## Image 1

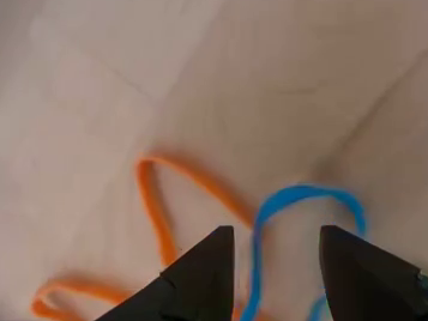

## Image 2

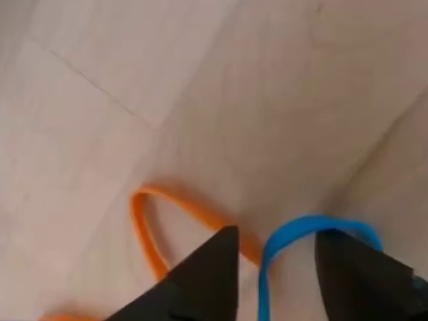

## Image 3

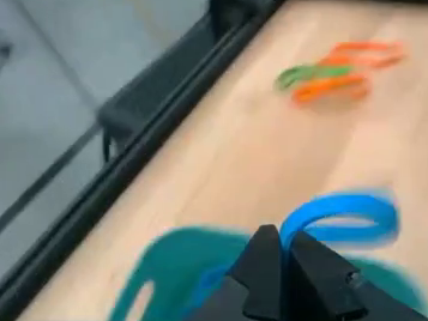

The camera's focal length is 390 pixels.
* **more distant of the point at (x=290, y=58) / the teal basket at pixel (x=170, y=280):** The point at (x=290, y=58).
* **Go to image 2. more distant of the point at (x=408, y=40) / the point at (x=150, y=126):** The point at (x=150, y=126).
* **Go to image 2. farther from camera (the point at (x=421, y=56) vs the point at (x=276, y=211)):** The point at (x=276, y=211).
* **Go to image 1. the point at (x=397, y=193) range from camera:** 10.6 centimeters.
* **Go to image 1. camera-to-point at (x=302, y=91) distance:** 10.5 centimeters.
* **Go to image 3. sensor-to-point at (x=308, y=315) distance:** 7.2 centimeters.
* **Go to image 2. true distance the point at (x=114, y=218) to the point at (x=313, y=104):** 6.9 centimeters.
